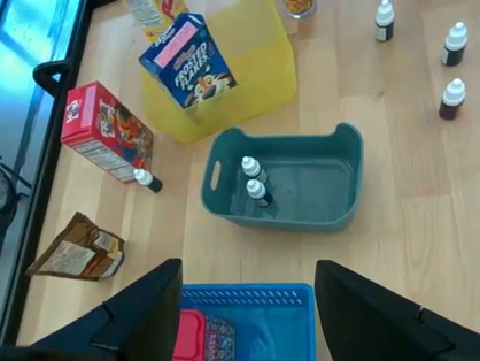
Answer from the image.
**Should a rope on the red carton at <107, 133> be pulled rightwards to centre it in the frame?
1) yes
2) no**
1)

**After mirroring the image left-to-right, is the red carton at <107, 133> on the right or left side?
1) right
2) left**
1)

